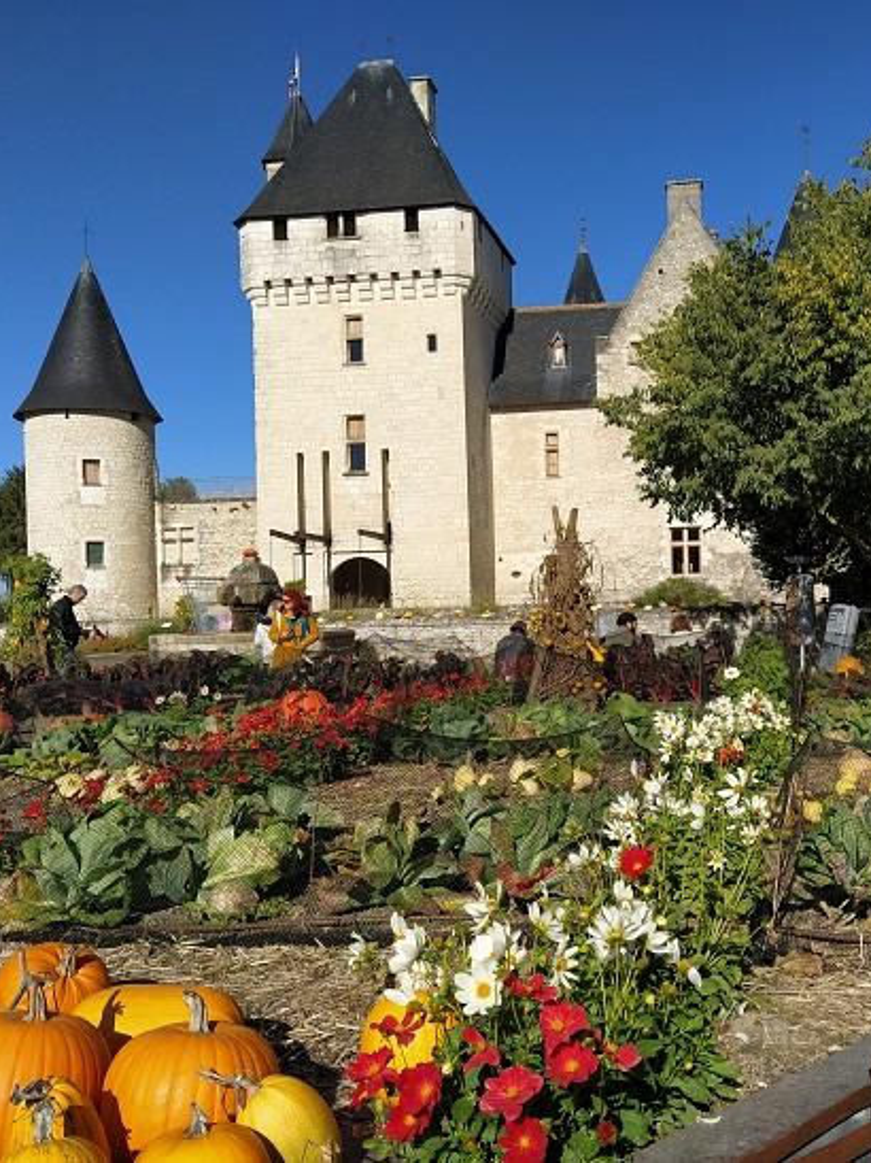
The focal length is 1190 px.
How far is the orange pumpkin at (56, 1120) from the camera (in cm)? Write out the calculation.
Edges: (1, 1160), (110, 1160)
Physical size ≈ 23.9 cm
Apparent size = 110 - 1 = 109 px
Depth = focal length · physical size / apparent size = 1190 · 23.9 / 109 = 260.9 cm
